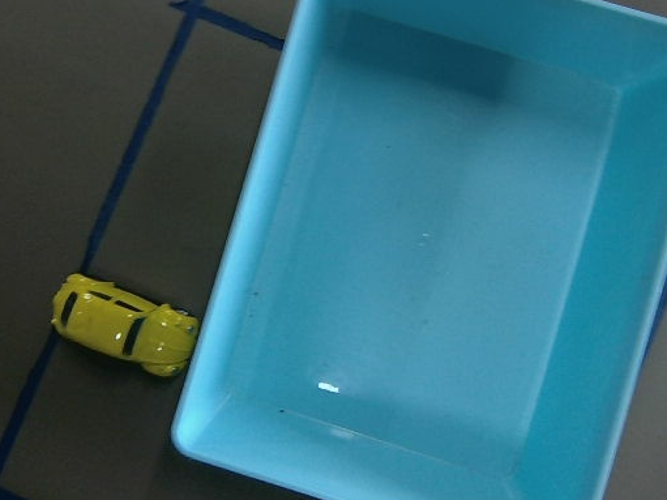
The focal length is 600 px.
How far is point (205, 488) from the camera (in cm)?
45.1
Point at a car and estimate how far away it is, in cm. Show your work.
Location: (97, 313)
Edges: (111, 355), (134, 295)
Span in pixels = sqrt((134 - 111)**2 + (355 - 295)**2) = 64 px
Actual span ~ 4.4 cm
Distance = focal length * actual span / span in pixels = 600 * 4.4 / 64 = 41.2 cm
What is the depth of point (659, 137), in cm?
38.3
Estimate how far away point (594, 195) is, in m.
0.446
